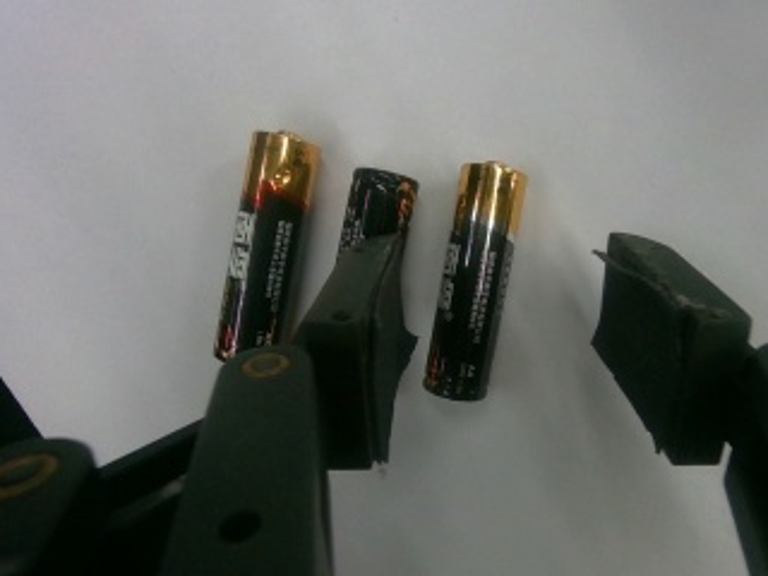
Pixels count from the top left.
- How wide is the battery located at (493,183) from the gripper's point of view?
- 0.5 inches.
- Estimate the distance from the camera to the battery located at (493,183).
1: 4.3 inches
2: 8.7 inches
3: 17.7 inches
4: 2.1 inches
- 1
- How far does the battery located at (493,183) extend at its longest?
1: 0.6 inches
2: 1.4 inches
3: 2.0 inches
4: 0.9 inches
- 3
